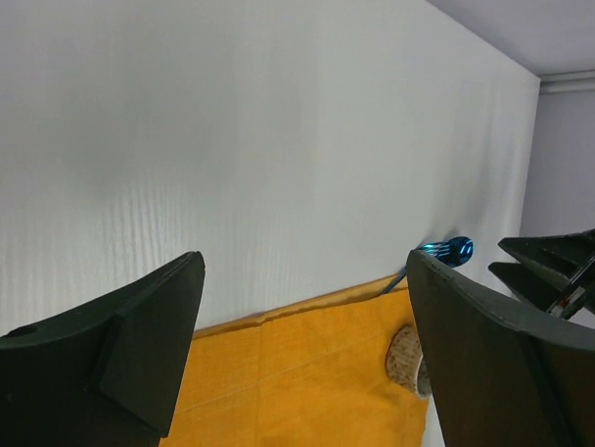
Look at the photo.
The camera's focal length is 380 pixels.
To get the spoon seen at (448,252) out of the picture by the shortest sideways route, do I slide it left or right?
right
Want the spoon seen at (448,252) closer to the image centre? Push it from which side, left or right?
right
